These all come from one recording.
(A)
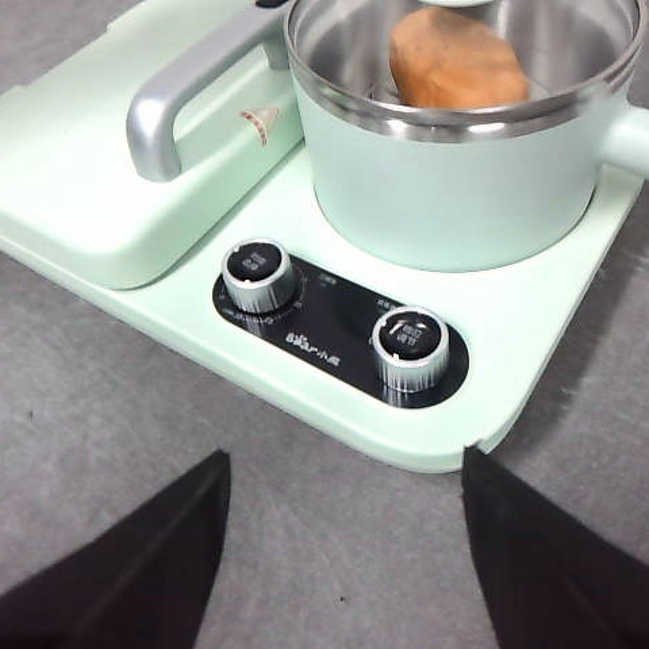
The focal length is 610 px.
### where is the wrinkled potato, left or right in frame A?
right

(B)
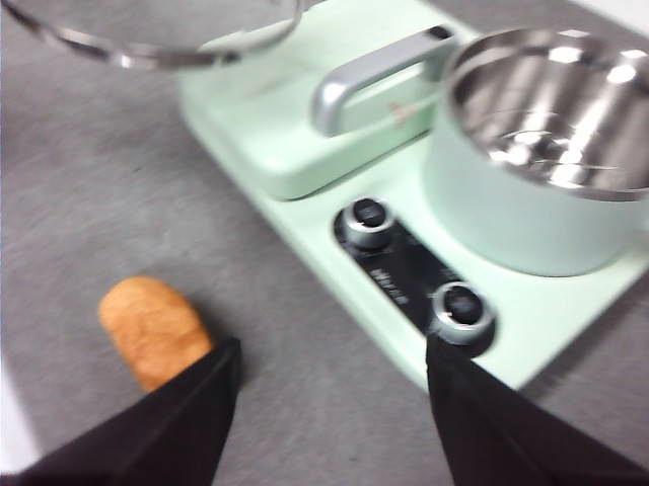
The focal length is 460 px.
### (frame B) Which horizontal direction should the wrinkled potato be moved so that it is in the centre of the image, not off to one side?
right

